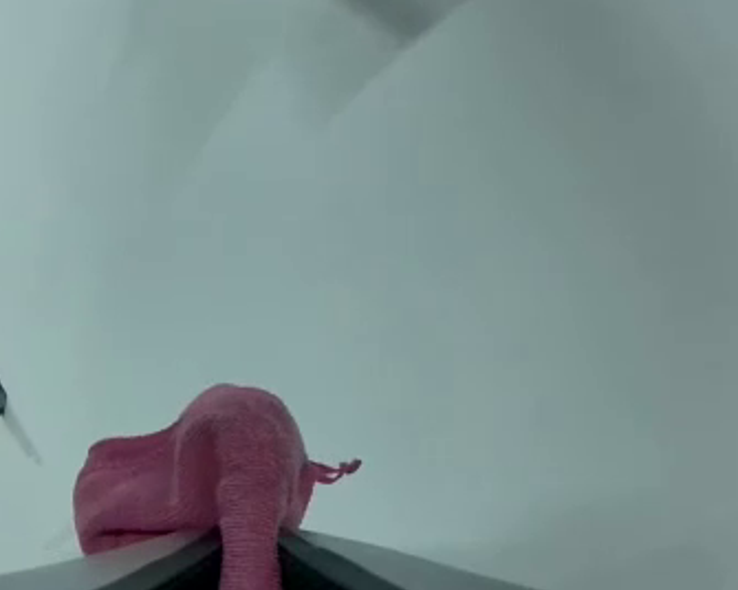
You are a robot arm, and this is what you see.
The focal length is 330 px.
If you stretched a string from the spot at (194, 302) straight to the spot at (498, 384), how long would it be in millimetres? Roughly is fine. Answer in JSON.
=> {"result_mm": 273}
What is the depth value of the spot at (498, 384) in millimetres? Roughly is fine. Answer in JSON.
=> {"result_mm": 248}
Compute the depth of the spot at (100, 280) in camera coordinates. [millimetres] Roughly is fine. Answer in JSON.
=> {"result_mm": 318}
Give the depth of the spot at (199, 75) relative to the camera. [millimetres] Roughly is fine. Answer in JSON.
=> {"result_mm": 249}
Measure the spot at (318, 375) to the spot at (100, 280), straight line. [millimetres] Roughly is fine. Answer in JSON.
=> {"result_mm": 296}
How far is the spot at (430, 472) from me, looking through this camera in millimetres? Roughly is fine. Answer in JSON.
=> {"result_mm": 272}
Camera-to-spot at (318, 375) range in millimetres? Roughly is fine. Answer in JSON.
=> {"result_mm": 278}
